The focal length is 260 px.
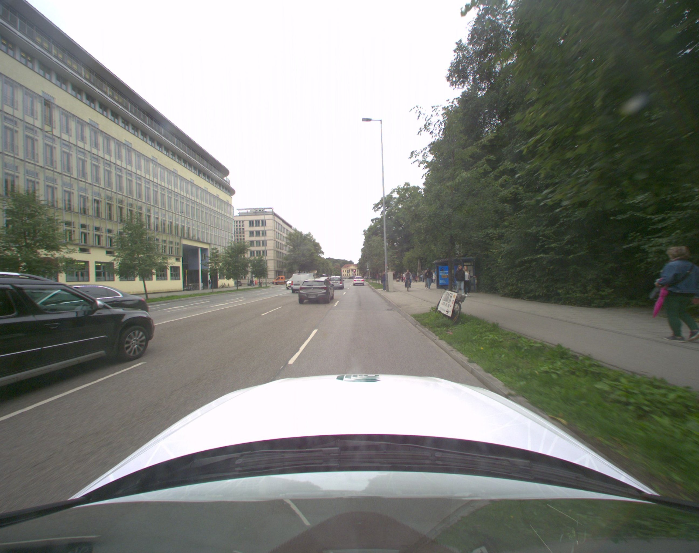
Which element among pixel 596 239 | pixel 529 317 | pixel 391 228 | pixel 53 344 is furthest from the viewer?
pixel 391 228

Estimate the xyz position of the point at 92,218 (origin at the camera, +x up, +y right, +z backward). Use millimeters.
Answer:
(5363, -25070, -25025)

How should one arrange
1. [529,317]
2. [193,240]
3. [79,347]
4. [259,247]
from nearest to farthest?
1. [79,347]
2. [529,317]
3. [193,240]
4. [259,247]

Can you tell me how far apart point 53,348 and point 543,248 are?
1429 centimetres

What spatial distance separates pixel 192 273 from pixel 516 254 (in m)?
50.2

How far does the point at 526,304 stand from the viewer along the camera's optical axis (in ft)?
32.5

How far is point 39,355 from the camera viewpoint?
3599 mm

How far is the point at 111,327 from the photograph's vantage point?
15.5 feet

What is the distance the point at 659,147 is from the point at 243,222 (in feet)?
286

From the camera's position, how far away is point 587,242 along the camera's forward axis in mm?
9528

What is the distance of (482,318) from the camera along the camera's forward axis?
731 centimetres

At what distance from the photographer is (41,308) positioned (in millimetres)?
3651

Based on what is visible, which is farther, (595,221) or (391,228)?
(391,228)

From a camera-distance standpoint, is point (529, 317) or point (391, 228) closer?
point (529, 317)

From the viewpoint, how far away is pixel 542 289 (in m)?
10.9

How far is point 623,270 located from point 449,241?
652 cm

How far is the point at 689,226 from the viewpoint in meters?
6.53

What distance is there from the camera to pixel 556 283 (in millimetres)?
10415

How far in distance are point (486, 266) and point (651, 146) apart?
1441 cm

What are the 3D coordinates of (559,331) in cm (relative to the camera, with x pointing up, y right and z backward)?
(-120, 438, -557)

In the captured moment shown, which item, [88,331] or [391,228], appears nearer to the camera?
[88,331]

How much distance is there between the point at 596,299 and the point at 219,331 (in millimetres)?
12423

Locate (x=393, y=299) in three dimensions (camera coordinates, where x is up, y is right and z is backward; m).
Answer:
(-1.36, 2.17, -14.51)
